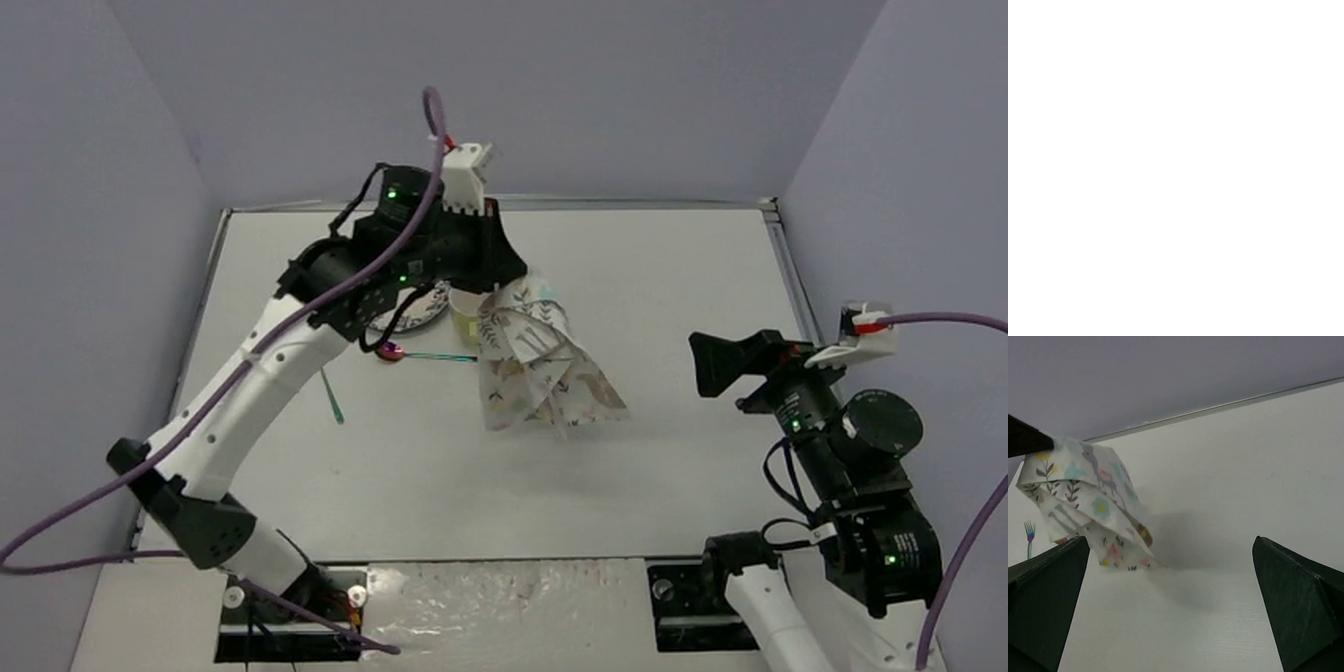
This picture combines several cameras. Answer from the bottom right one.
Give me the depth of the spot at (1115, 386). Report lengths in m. Around 0.745 meters.
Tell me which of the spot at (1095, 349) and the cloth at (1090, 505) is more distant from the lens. That's the spot at (1095, 349).
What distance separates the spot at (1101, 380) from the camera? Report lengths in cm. Depth: 72.8 centimeters.
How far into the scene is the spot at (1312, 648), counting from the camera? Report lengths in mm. 86 millimeters or so.
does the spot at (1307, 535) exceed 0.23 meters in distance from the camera yep
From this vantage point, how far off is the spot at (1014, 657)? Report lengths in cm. 8.1 centimeters, roughly.
